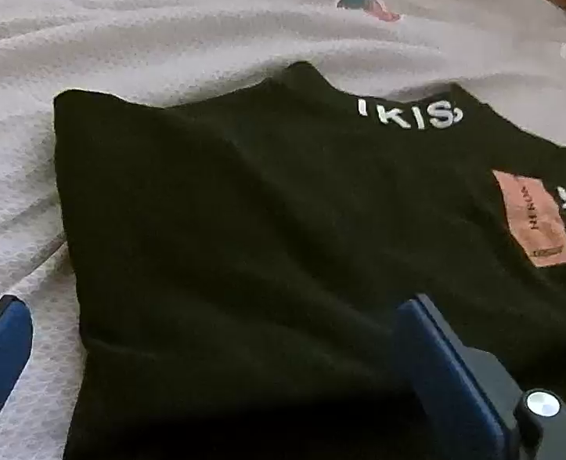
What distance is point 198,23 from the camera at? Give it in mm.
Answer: Measured from the camera, point 198,23 is 299 mm away.
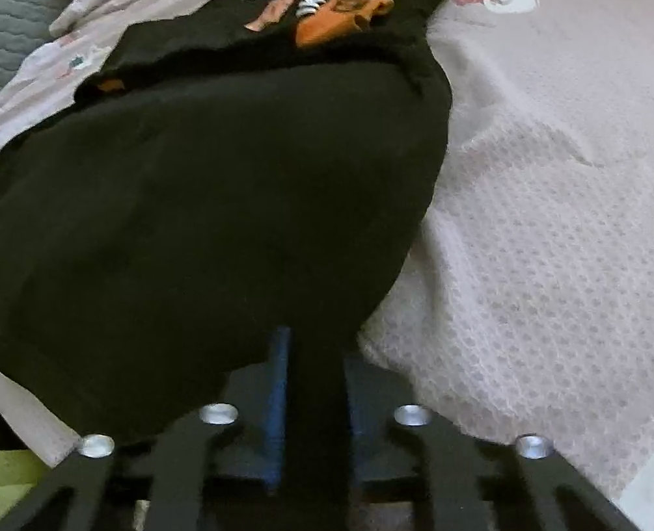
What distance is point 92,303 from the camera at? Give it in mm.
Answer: Measured from the camera, point 92,303 is 152 mm away.
